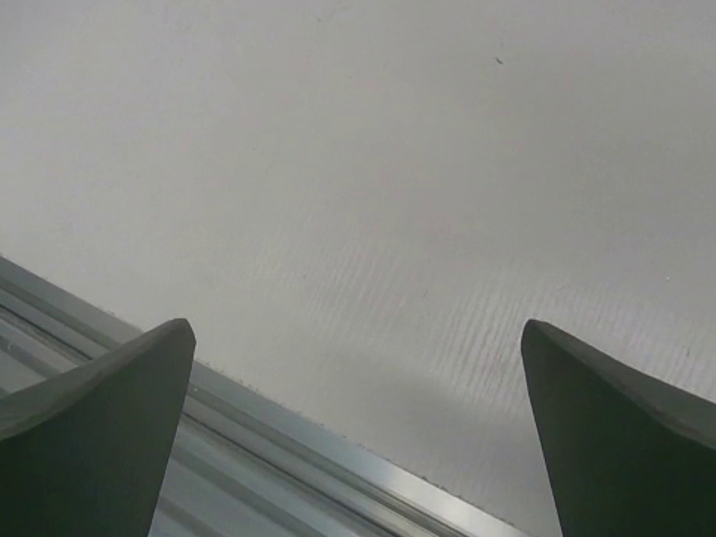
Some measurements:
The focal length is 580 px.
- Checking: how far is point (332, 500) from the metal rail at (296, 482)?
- 2.2 centimetres
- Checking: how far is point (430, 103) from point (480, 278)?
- 10.5 centimetres
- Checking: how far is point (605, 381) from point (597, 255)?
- 20.0 centimetres
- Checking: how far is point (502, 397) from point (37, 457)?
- 24.0 centimetres
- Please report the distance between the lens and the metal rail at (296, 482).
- 31.5 centimetres
